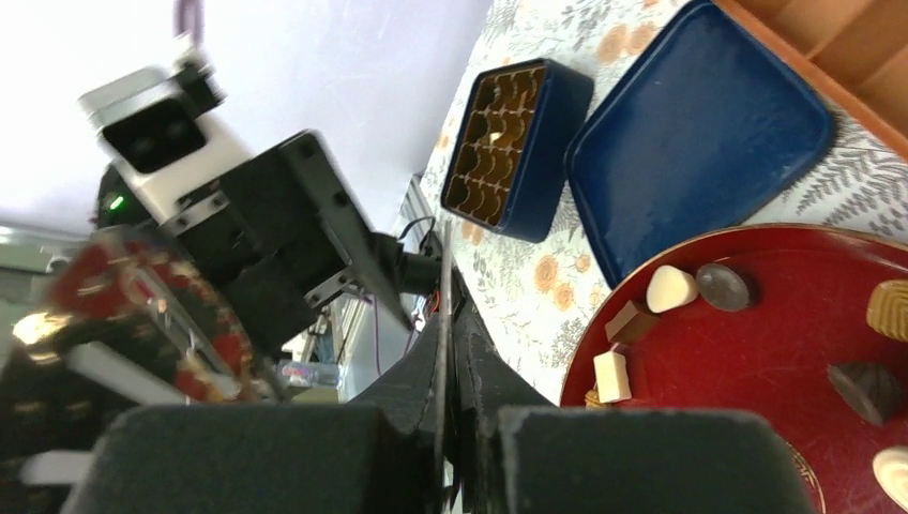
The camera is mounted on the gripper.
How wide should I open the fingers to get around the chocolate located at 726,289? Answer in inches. About 1.0 inches across.
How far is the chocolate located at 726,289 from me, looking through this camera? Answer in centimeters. Its depth is about 28.1 centimeters.
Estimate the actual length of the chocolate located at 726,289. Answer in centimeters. Best guess, 3.6 centimeters.
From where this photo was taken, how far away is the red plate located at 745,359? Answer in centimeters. I'd say 27.9 centimeters.
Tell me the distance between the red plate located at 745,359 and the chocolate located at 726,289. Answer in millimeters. approx 44 millimeters
